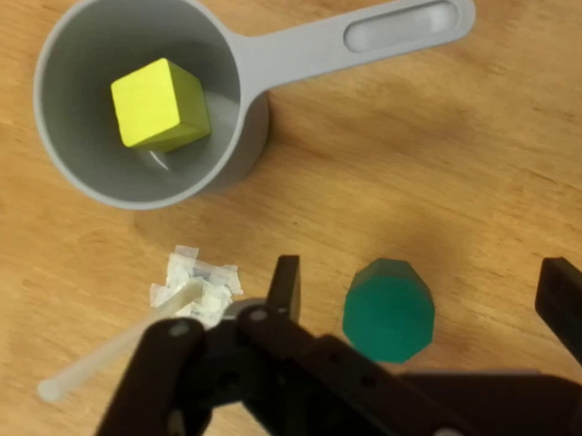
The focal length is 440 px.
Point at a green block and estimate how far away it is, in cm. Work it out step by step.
Location: (388, 307)
Edge pixels: (344, 305), (434, 315)
Apparent size = sqrt((434 - 344)^2 + (315 - 305)^2) = 91 px
Physical size: about 3.7 cm
Distance from the camera = focal length * physical size / apparent size = 440 * 3.7 / 91 = 17.9 cm
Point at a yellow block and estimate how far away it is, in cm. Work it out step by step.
Location: (159, 99)
Edge pixels: (116, 115), (204, 96)
Apparent size = sqrt((204 - 116)^2 + (115 - 96)^2) = 90 px
Physical size: about 4.2 cm
Distance from the camera = focal length * physical size / apparent size = 440 * 4.2 / 90 = 20.5 cm
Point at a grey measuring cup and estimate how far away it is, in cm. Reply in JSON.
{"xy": [113, 34], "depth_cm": 18.6}
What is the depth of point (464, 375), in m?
0.096
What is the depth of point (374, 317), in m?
0.183
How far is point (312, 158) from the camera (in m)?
0.222
